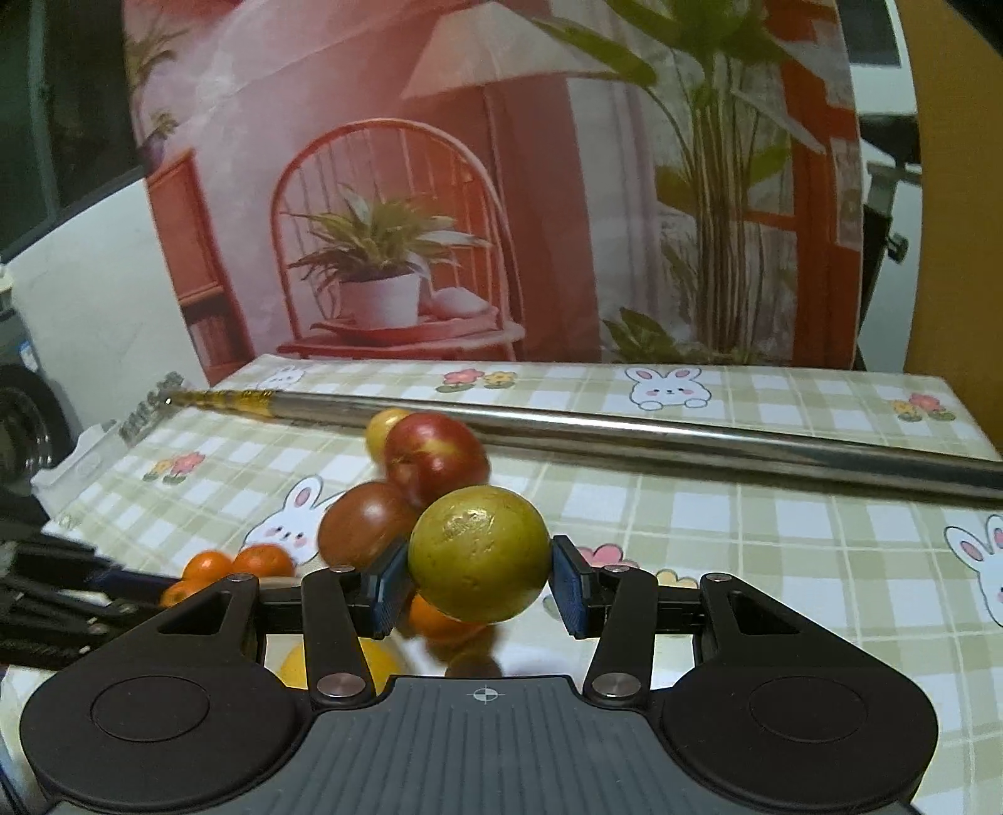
Is the round yellow-green fruit @ (x=478, y=553) narrow enough to fit in the gripper, which opens to 0.058 meters? True or false?

true

When the round yellow-green fruit @ (x=478, y=553) is the comparison point, does the dark red apple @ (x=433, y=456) sit closer to the camera or farther from it?

farther

